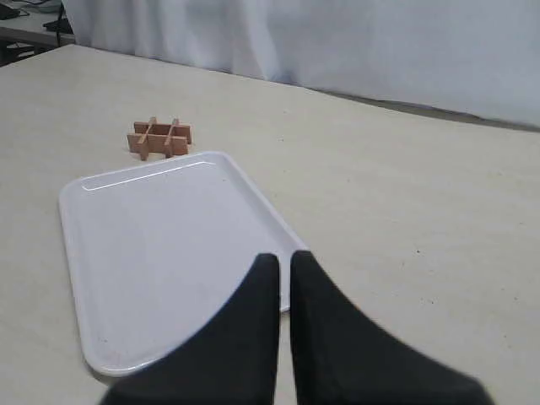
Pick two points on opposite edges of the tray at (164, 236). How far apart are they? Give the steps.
Real size ≈ 19.9 cm
Opposite edges: (72, 283), (294, 234)
Size in pixels = √((294 - 72)² + (283 - 234)²) = 227 px
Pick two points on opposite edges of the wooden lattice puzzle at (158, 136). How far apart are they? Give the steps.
Real size ≈ 8.2 cm
Opposite edges: (127, 140), (191, 133)
Size in pixels = √((191 - 127)² + (140 - 133)²) = 64 px
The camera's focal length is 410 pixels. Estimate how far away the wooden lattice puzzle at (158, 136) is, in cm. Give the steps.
Depth = focal length · real size / size in pixels = 410 · 8.2 / 64 = 52.5 cm
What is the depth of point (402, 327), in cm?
32.6
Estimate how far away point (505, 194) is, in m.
0.488
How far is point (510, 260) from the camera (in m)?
0.394
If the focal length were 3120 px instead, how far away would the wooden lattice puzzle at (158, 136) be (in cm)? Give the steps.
Depth = focal length · real size / size in pixels = 3120 · 8.2 / 64 = 399.7 cm
